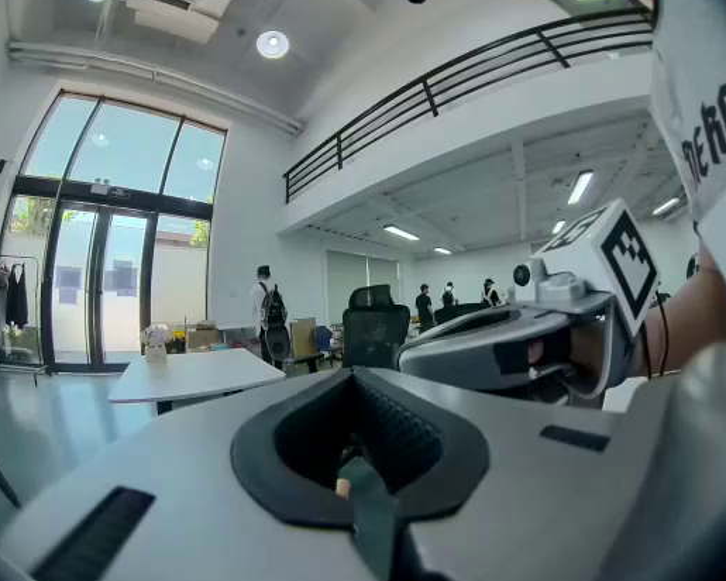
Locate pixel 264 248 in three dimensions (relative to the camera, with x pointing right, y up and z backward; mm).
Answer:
(-1756, 725, -3485)

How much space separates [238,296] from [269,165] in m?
2.609

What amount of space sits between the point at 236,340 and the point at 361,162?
297.6cm

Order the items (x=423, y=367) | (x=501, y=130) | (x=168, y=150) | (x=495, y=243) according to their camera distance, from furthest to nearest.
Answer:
(x=495, y=243) → (x=168, y=150) → (x=501, y=130) → (x=423, y=367)

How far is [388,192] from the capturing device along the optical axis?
2916mm

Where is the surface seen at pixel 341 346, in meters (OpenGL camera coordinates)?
(-0.435, -1.171, -4.370)

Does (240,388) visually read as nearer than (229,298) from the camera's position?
Yes

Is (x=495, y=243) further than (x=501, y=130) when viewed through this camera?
Yes

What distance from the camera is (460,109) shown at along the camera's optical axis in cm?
149.9

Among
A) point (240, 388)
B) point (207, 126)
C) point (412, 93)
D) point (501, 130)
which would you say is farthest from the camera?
point (207, 126)

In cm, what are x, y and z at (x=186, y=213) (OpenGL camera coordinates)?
(-281.5, 118.3, -261.5)

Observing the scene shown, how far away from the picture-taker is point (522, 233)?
4.436 metres

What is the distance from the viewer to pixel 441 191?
2858 mm

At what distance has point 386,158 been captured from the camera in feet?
6.788

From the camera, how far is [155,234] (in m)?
2.303

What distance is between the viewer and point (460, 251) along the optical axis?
5627 mm

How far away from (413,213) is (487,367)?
3.846 m

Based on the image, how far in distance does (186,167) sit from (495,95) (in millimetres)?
4389

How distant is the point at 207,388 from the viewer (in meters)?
0.647

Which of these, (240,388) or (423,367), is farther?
(240,388)

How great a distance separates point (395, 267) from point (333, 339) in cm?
318.9

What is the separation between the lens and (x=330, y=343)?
4.217 m

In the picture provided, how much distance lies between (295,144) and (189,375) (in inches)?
181.23
